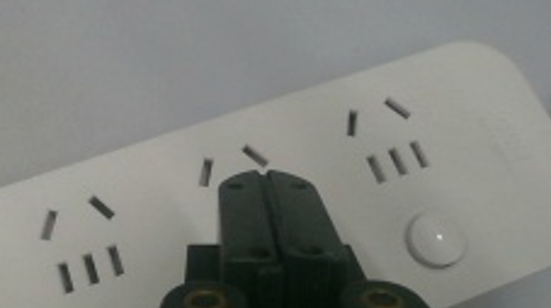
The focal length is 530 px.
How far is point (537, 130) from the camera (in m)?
0.144
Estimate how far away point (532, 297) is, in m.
0.161
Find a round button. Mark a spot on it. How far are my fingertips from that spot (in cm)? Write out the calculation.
Where the fingertips would meet: pixel (247, 212), depth ≈ 11.2 cm
Round button: pixel (435, 238), depth ≈ 13.2 cm
Ahead = object depth - fingertip depth = 13.2 - 11.2 = 2.0 cm
Right of the fingertips ≈ 4.9 cm
Down from the fingertips ≈ 0.8 cm
Distance = √(ahead² + right² + down²) = √(2.0² + 4.9² + 0.8²) = 5.4 cm
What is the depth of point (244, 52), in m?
0.188
